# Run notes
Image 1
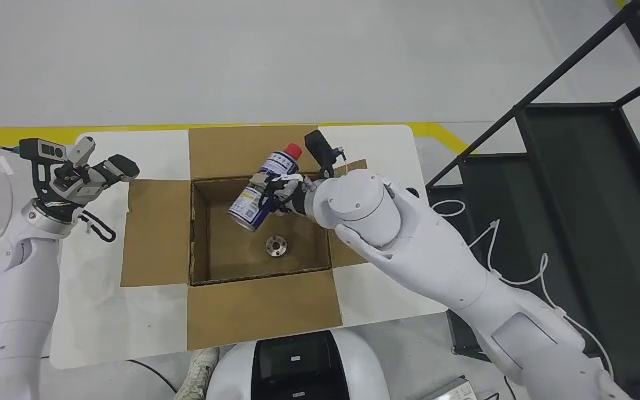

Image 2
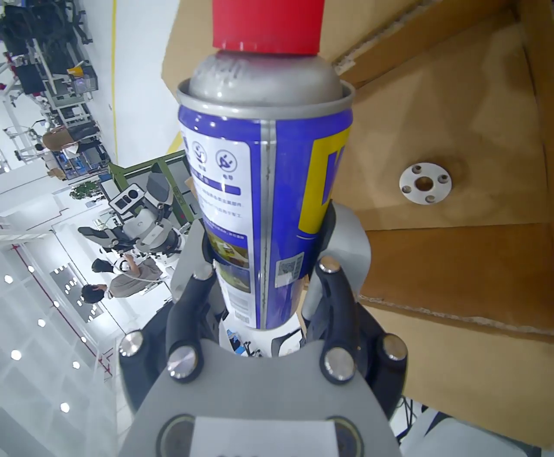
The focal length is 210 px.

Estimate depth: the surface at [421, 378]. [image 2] Somewhere near 207mm.
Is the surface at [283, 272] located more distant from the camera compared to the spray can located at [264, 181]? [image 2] yes
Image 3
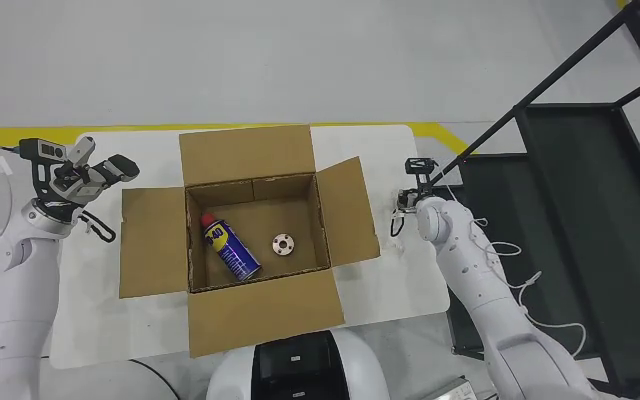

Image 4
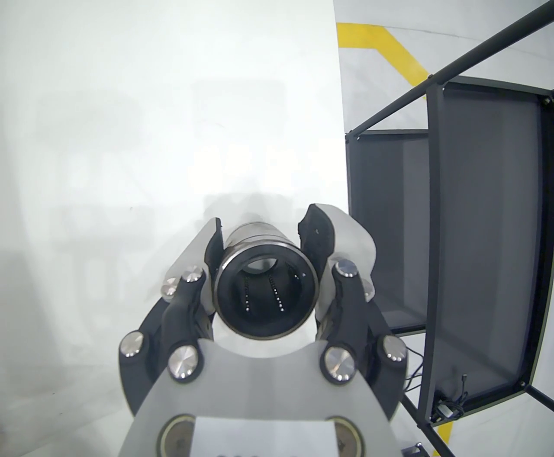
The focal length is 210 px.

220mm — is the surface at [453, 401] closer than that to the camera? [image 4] no
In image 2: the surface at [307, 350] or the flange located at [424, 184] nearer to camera Looks like the surface at [307, 350].
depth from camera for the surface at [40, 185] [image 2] Close to 4590mm.
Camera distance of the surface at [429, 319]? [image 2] Somewhere near 181mm.
